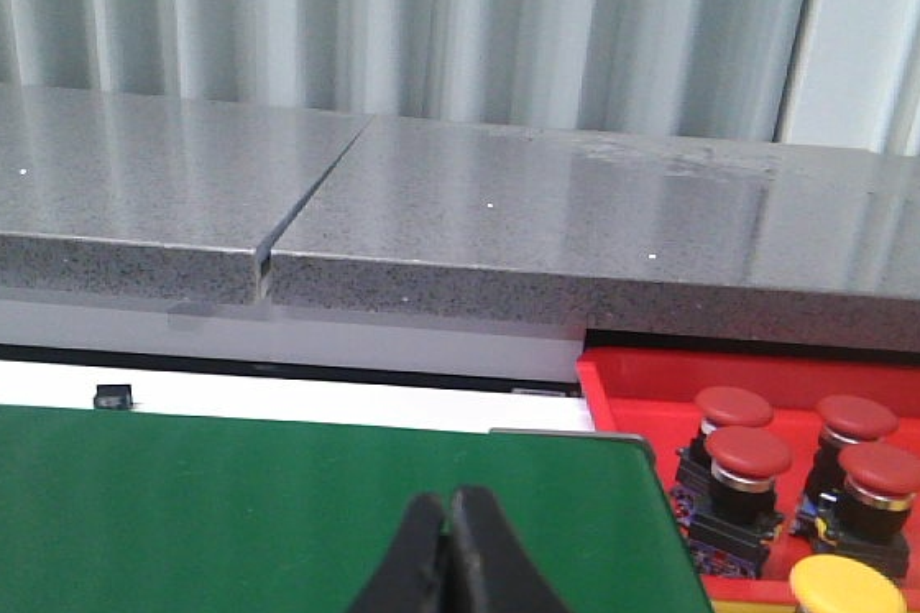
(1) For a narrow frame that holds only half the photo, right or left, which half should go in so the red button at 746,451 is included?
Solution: Right.
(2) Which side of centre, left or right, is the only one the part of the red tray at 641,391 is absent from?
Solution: Left.
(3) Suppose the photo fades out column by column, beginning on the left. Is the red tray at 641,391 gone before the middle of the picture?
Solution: No.
